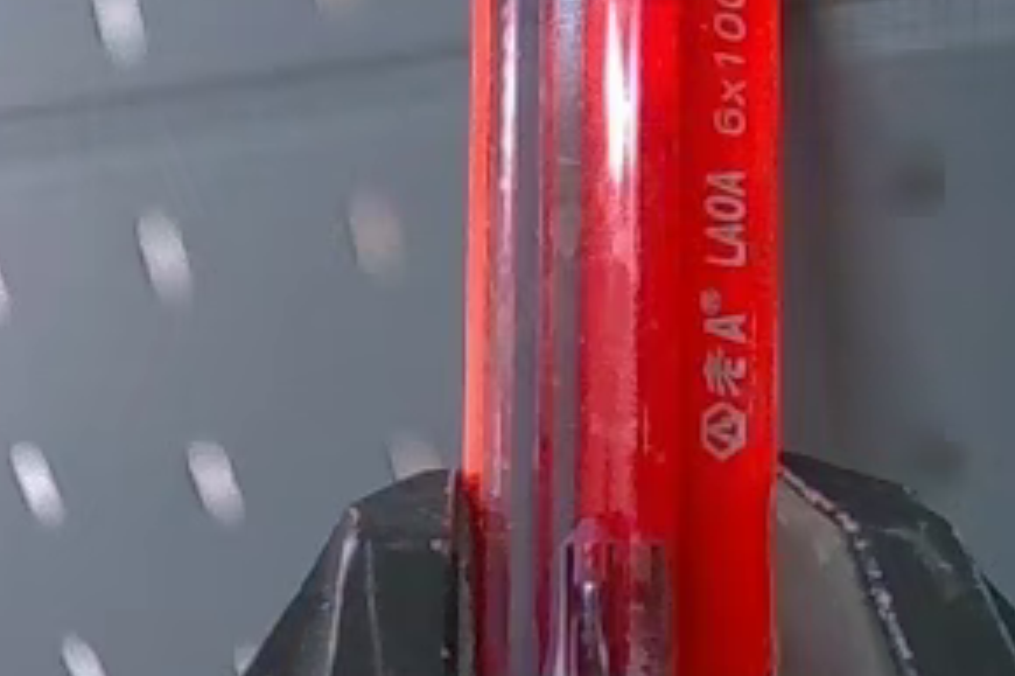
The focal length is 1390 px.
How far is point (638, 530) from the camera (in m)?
0.09
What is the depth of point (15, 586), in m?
0.16
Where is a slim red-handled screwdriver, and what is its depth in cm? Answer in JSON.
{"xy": [617, 471], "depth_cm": 9.3}
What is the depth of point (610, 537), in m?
0.09
